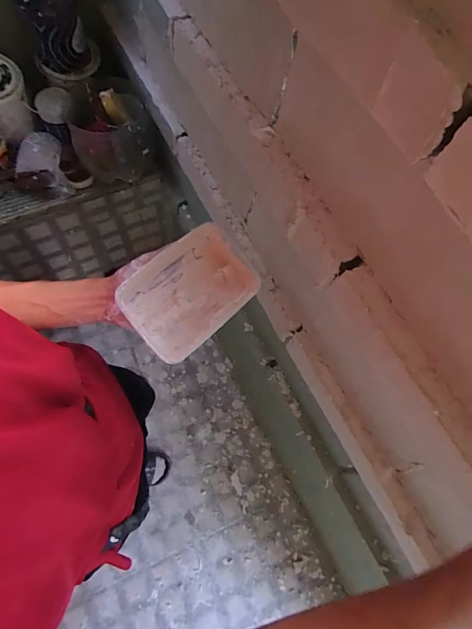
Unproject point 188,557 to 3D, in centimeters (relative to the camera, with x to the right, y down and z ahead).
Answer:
(-16.9, 87.1, 132.8)

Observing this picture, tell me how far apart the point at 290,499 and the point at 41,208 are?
135.2 cm

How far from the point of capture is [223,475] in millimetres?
1452

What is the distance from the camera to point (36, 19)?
3.168 ft

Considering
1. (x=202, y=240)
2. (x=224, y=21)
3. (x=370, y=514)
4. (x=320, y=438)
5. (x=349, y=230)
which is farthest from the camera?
(x=320, y=438)

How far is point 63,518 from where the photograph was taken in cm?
28.4

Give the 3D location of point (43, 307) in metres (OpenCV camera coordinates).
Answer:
(-0.234, -0.009, 0.449)

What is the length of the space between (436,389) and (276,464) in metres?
1.099

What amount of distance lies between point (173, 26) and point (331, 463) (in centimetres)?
106.3

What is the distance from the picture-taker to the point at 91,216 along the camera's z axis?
4.111 feet

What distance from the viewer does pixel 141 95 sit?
3.503 feet

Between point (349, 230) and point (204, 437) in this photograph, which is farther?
point (204, 437)

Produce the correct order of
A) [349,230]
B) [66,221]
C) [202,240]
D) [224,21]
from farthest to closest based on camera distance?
[66,221] → [224,21] → [349,230] → [202,240]

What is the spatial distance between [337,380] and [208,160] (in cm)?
61.9

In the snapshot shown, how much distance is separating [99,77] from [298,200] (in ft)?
2.858

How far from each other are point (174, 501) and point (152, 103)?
1.331m

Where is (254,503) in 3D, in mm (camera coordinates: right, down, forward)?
(69, 729, 1428)

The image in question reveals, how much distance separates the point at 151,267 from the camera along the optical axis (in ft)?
1.594

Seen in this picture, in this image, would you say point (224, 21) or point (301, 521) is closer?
point (224, 21)

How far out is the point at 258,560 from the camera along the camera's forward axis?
4.475 feet

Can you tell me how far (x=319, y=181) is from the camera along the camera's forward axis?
0.593 m

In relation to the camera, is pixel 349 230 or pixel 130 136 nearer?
pixel 349 230

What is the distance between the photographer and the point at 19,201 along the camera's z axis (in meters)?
1.124
